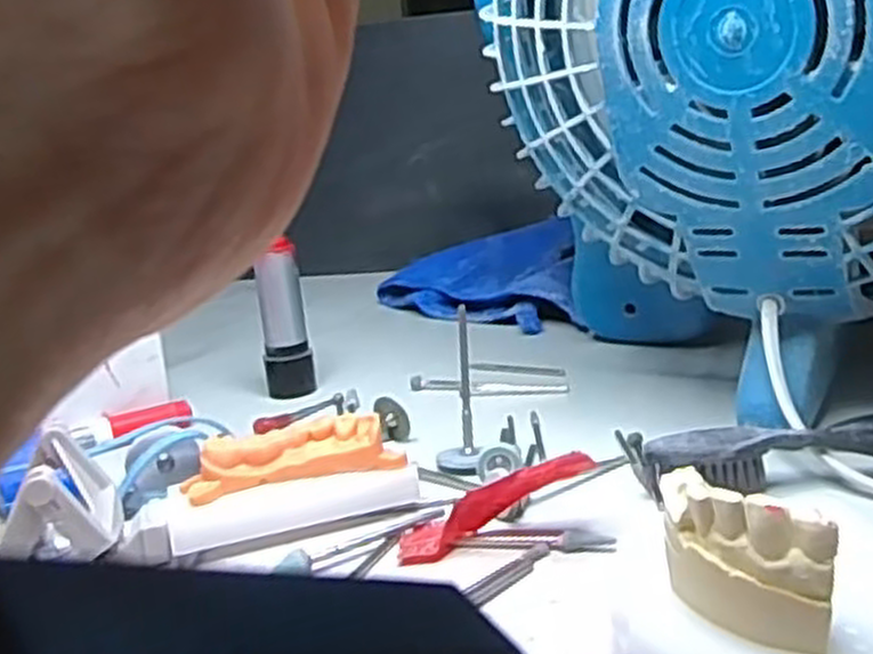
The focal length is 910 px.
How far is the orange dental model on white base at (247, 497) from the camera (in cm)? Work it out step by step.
Endpoints: (113, 553), (419, 476)
Real span ≈ 8.2 cm
Span in the image = √((419 - 113)² + (553 - 476)²) = 316 px
Depth = focal length · real span / span in the image = 910 · 8.2 / 316 = 23.6 cm
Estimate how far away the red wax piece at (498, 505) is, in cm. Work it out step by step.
Endpoints: (398, 558), (582, 451)
Real span ≈ 5.3 cm
Span in the image = √((582 - 398)² + (558 - 451)²) = 213 px
Depth = focal length · real span / span in the image = 910 · 5.3 / 213 = 22.6 cm
